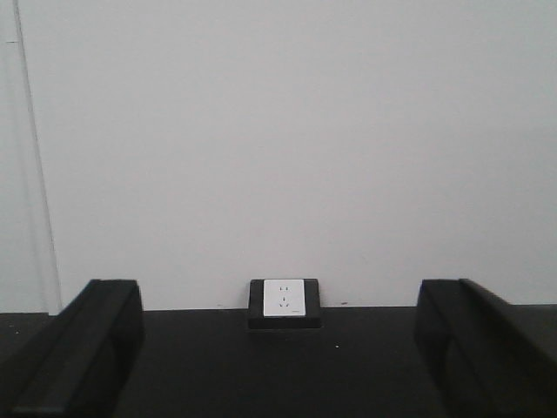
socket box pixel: (285, 301)
